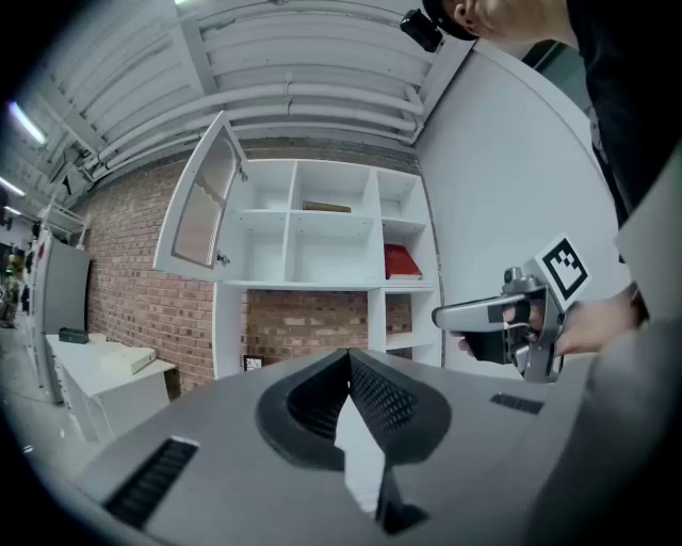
Depth estimate for pixel (423, 293), please. Measure in inches. Roughly is fine.

32 inches

Taking 80 inches as the threshold, is pixel (372, 137) beyond it from the camera? Reply YES or NO.

NO

Seen from the camera, which is farther off, pixel (416, 344) or pixel (294, 224)?

Pixel (294, 224)

How far from the camera would you say pixel (363, 359) is in inches? Roughly is fine.

4 inches

